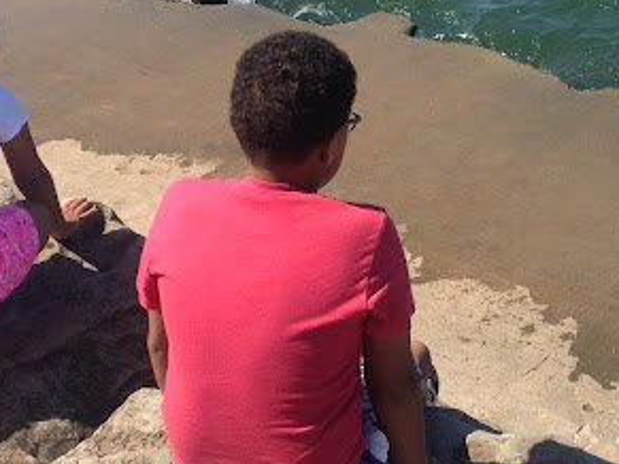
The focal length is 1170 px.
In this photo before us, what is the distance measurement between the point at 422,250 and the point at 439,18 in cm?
509

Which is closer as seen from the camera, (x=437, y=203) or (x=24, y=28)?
(x=437, y=203)

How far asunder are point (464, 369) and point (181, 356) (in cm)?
310

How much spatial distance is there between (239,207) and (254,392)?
1.42 feet

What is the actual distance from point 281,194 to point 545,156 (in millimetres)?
4933

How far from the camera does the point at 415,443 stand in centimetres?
297

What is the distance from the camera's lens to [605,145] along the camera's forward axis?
757 cm

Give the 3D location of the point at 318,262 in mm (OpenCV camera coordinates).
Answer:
(19, 69, 2669)

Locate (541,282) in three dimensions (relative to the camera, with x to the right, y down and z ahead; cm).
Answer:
(125, 27, 633)

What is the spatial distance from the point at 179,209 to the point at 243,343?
14.6 inches

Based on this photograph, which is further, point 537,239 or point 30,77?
point 30,77

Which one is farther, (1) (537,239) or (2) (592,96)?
(2) (592,96)

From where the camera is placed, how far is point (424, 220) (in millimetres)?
6829

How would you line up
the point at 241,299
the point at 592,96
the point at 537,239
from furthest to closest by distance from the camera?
the point at 592,96
the point at 537,239
the point at 241,299

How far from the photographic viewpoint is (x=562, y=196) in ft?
23.1

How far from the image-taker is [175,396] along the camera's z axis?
9.62ft

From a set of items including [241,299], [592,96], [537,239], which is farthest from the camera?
[592,96]

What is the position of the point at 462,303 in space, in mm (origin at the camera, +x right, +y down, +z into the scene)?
(808, 374, 6185)

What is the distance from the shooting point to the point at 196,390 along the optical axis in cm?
284

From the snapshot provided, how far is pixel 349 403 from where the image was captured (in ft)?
9.37

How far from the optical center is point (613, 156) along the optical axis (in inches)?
293

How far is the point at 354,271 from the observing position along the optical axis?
8.73ft

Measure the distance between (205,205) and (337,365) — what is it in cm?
49
